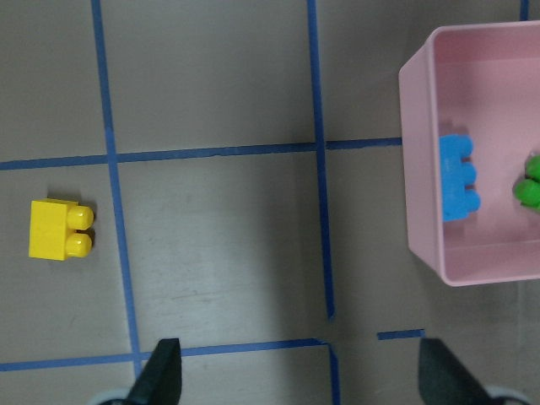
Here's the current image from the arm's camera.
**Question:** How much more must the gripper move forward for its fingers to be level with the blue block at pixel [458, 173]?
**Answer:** 28 cm.

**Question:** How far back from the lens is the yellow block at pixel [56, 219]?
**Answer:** 42 cm, roughly.

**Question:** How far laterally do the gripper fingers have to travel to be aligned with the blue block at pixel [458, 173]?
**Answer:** My estimate is 19 cm right.

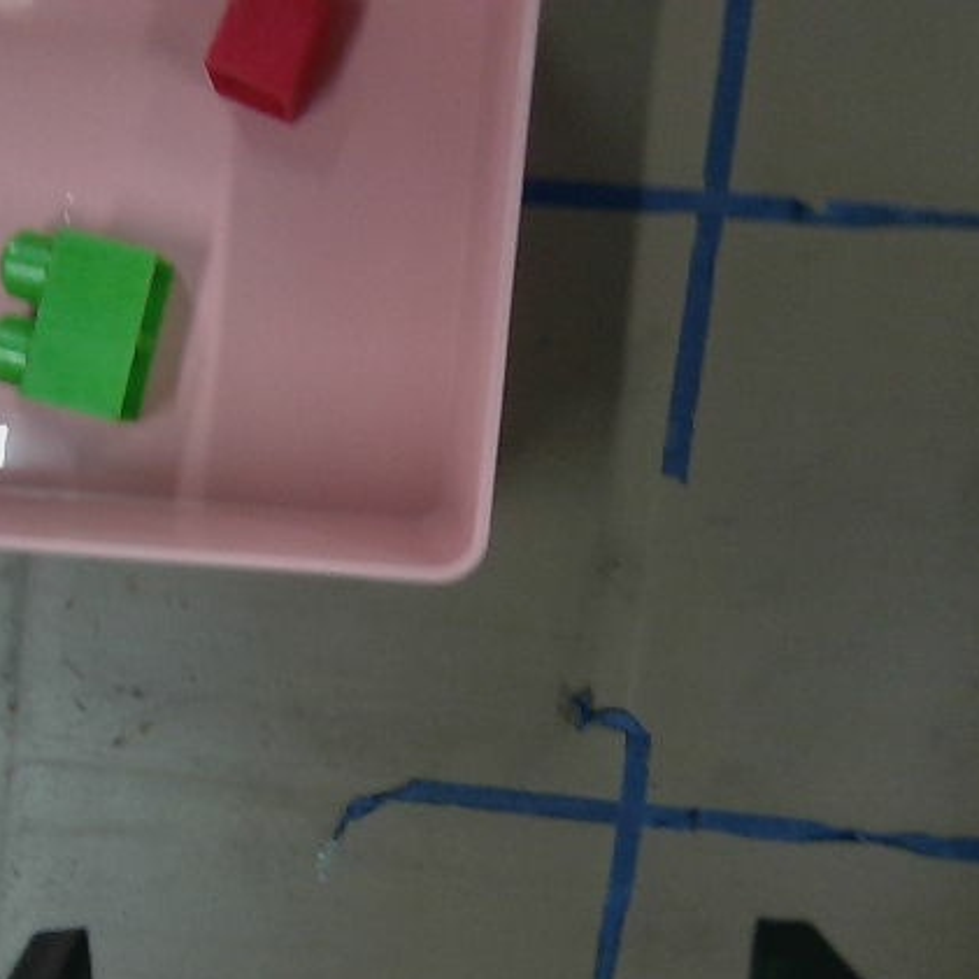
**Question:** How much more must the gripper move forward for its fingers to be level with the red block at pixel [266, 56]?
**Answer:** 24 cm.

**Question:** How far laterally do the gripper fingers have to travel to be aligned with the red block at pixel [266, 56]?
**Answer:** My estimate is 4 cm left.

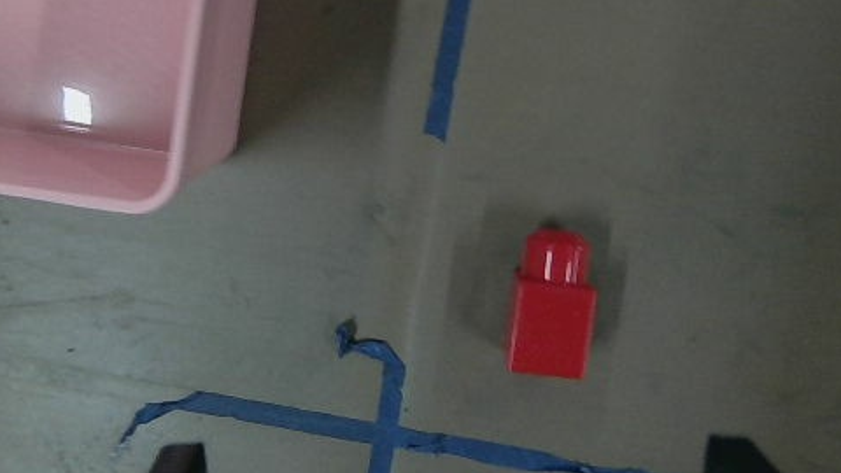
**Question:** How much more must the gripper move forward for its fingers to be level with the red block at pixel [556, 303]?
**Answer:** 16 cm.

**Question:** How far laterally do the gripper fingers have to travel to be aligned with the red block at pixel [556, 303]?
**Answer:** My estimate is 5 cm right.

